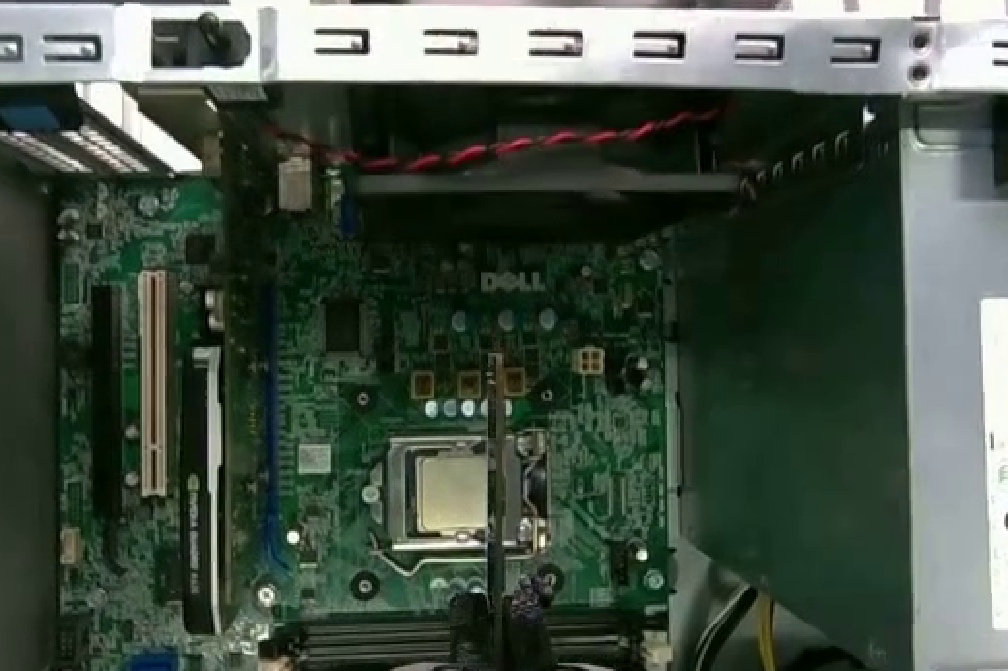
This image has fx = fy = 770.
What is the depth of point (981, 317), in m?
0.181
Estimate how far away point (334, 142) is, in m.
0.197
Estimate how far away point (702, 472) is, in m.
0.305
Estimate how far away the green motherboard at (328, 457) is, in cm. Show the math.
Real size ~ 24.2 cm
Edge pixels: (63, 462), (663, 452)
Size in pixels = sqrt((663 - 63)**2 + (462 - 452)**2) = 600 px
Distance = focal length * real size / size in pixels = 770 * 24.2 / 600 = 31.1 cm
